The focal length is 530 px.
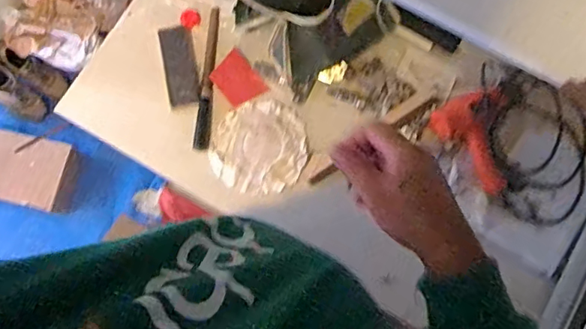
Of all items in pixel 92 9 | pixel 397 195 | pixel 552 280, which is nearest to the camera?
pixel 397 195

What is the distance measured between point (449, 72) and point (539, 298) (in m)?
0.449

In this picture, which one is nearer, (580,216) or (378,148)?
(378,148)

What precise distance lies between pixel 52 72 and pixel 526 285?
1.650 m

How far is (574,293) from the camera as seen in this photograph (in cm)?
99.8

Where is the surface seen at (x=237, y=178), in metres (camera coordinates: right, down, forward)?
(-0.109, 0.027, 1.043)

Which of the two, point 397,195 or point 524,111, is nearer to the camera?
point 397,195

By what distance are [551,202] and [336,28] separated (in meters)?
0.527

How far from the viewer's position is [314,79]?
1.072m

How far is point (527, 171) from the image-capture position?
1049 mm

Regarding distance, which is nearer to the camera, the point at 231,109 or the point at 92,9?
the point at 231,109

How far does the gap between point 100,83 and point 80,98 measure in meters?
0.051

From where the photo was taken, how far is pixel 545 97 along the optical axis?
1.057m

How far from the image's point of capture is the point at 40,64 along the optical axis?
185.2cm

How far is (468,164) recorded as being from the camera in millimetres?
1044

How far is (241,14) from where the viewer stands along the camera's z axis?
1040mm

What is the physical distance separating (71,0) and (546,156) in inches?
61.12

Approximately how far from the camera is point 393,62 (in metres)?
1.081

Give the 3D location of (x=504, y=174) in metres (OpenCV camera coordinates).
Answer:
(0.401, 0.017, 1.040)

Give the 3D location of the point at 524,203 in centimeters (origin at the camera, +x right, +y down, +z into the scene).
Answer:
(43.7, 7.1, 104.0)

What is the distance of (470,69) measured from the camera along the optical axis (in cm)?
105.1

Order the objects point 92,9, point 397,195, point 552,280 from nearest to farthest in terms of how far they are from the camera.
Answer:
point 397,195 → point 552,280 → point 92,9

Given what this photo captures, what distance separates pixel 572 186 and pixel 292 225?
21.47 inches
